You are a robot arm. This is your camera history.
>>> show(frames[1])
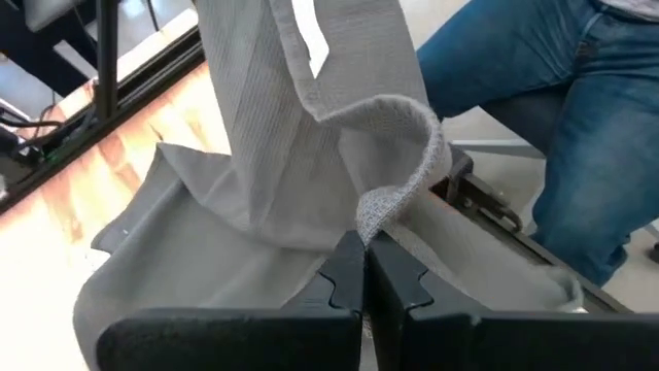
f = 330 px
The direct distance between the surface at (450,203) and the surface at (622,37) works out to 51 cm.
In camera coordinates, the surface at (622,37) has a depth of 53 cm.
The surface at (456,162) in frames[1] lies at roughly 26 cm from the camera.
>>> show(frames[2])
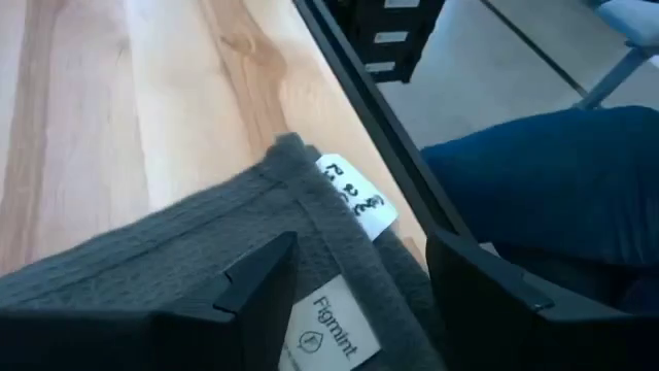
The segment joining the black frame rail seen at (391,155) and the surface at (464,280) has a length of 7 cm.
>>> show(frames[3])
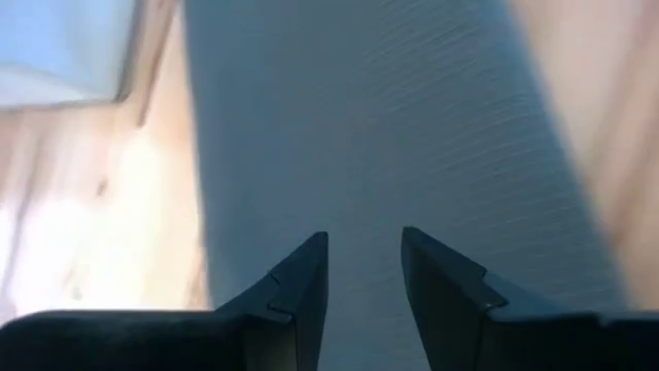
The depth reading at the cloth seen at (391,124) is 16 cm.
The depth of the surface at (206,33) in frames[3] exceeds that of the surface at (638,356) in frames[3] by 20 cm.
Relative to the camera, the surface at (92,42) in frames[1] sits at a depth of 81 cm.
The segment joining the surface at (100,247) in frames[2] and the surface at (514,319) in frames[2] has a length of 11 cm.
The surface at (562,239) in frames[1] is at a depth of 53 cm.
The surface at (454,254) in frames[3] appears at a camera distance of 8 cm.
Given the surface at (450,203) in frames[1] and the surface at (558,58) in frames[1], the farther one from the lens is the surface at (558,58) in frames[1].
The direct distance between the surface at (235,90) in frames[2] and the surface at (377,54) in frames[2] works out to 36 cm.
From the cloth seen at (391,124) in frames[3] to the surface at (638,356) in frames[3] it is 14 cm.
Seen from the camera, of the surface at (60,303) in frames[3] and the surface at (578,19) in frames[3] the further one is the surface at (60,303) in frames[3].
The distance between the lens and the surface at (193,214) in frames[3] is 23 cm.
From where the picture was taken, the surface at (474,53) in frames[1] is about 68 cm away.
